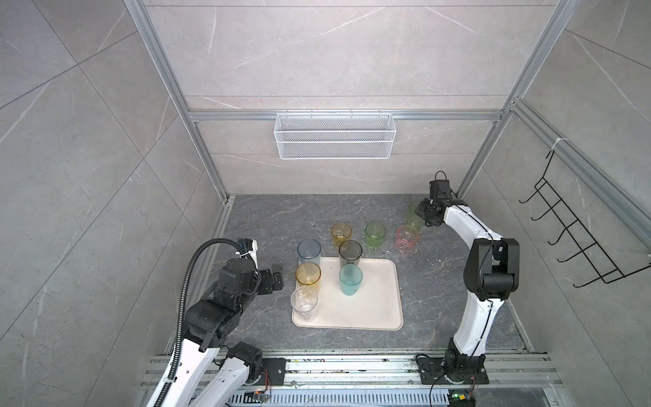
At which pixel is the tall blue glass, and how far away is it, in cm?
(309, 247), 87.4 cm
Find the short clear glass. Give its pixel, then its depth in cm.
(303, 305), 87.9 cm
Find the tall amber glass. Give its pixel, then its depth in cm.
(310, 272), 86.4 cm
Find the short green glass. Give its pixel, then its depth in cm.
(374, 233), 104.6 cm
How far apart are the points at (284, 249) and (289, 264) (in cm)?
7.5
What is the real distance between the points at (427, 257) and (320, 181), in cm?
59.2
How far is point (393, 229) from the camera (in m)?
1.11
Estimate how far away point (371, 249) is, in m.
1.04
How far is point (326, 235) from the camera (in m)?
1.08
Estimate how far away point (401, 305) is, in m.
0.87
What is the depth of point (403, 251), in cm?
102.8
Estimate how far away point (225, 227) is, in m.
1.11
